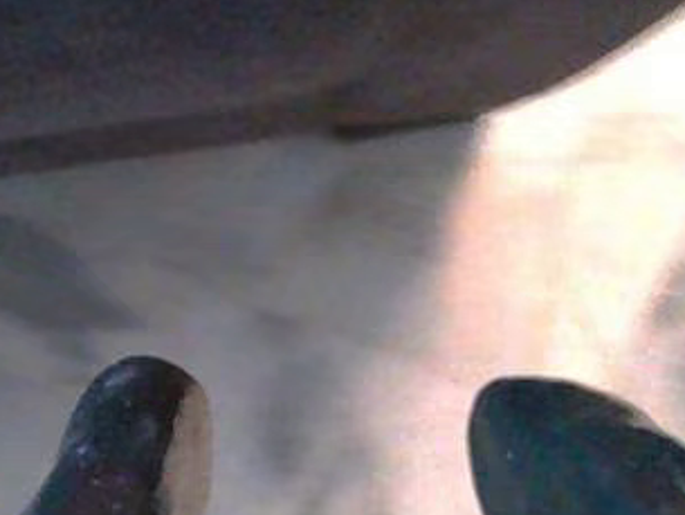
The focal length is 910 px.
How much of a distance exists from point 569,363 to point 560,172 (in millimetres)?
144

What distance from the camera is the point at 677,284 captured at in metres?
0.715

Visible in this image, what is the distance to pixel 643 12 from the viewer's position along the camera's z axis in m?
0.479

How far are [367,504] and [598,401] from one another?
559mm

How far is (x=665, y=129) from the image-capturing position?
0.739m

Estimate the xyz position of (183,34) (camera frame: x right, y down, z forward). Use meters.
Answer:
(-0.056, -0.076, 0.317)

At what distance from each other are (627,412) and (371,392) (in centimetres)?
56.5

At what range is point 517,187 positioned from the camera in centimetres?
70.5

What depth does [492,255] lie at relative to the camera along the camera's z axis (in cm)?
69.0

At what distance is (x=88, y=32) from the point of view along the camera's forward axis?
0.299 metres

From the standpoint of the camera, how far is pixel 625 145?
0.730 m

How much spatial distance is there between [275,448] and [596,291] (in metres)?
0.267

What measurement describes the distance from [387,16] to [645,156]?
422mm

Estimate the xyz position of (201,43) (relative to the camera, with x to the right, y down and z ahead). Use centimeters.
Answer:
(-5.1, -7.5, 32.7)

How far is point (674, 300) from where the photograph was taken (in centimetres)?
71.2

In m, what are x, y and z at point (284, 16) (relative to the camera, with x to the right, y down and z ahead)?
(-0.021, -0.083, 0.326)

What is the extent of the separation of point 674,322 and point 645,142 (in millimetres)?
138

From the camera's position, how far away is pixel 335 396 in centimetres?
64.4
